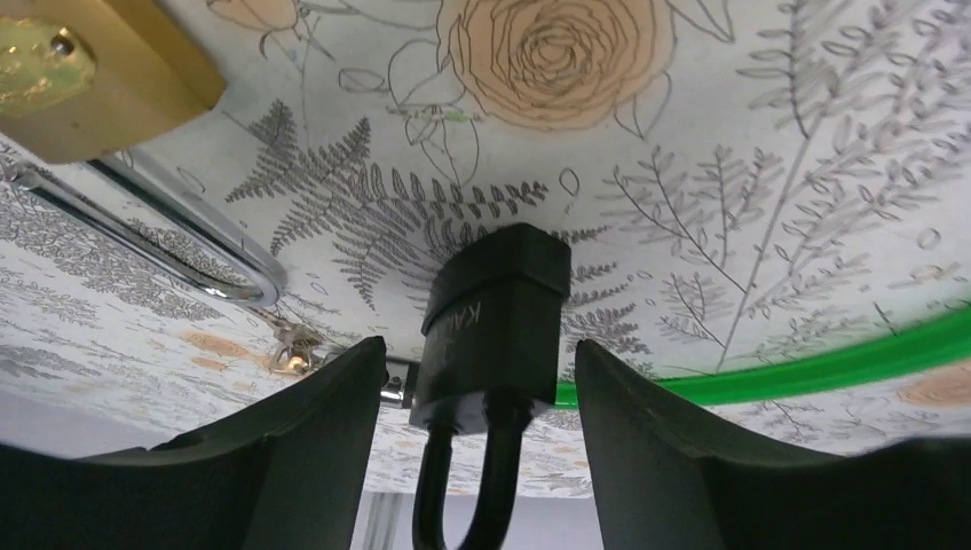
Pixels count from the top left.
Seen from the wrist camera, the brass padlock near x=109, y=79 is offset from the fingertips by 6.9 centimeters left.
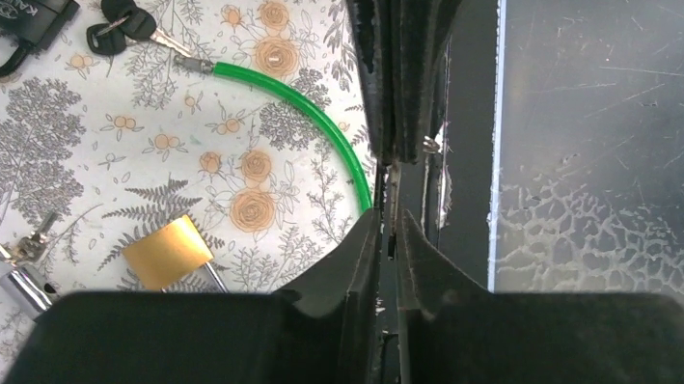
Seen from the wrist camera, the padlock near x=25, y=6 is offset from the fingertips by 28.3 centimeters left.
